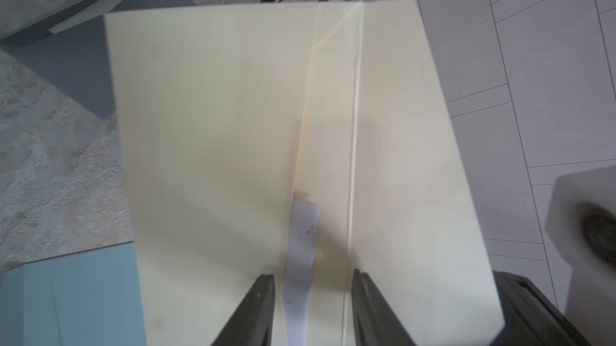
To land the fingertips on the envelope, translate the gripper 1.6 cm to the left, 6.3 cm up and 2.5 cm forward.
